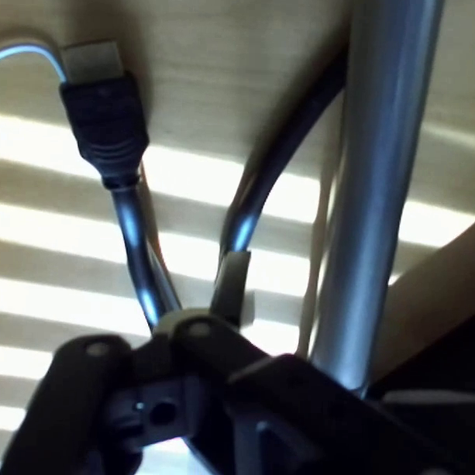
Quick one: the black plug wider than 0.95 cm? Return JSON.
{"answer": true}
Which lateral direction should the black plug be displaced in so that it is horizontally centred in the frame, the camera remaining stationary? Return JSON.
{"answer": "right"}
